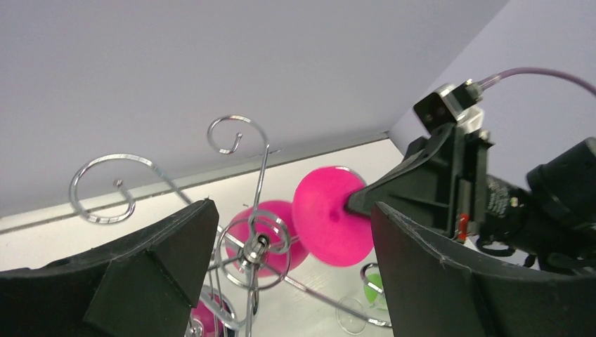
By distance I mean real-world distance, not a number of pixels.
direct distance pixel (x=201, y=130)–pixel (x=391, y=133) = 70 centimeters
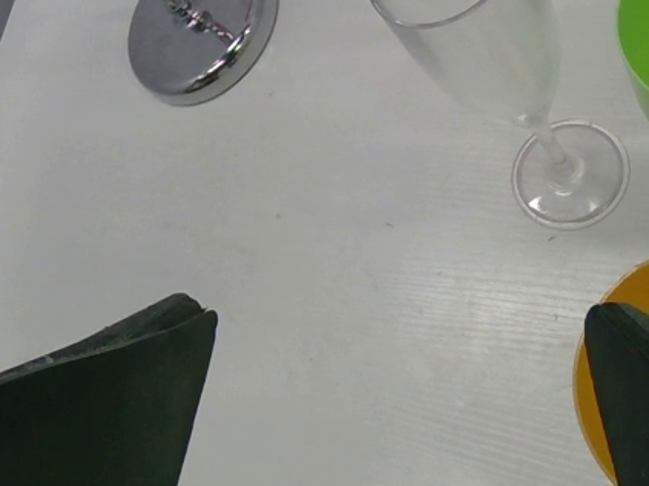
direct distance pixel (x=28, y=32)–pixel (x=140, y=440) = 70 centimeters
